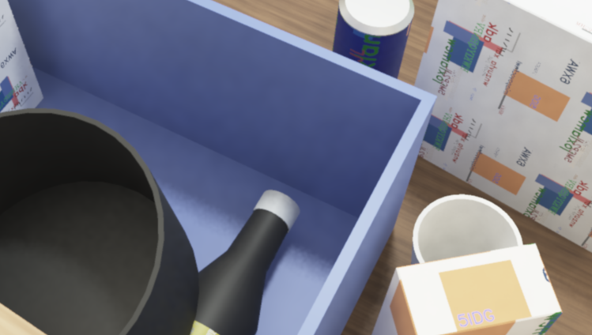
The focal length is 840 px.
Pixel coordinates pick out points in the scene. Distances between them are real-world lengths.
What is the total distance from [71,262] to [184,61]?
0.514 ft

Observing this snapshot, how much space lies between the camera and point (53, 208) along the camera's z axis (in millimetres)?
558

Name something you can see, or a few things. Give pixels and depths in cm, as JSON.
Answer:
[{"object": "bottle", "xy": [241, 277], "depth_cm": 55.5}]

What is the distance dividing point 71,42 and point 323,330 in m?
0.317

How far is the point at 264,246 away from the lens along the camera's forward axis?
0.577 meters

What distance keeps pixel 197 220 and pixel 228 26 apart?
16.9 cm

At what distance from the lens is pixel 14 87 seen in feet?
2.096

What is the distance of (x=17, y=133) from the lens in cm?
50.3

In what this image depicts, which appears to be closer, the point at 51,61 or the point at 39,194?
the point at 39,194

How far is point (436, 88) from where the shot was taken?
60.2 centimetres

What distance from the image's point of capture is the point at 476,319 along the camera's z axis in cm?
42.8

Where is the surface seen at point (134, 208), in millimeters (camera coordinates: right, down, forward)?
(-106, 27, 552)

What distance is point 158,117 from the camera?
26.23 inches

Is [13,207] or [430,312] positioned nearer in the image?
[430,312]

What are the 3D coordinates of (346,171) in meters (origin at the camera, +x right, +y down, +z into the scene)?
(0.036, 0.003, 0.597)

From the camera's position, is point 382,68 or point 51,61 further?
point 51,61

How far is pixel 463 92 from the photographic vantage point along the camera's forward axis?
0.588 metres

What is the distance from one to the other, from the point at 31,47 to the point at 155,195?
28.4 cm
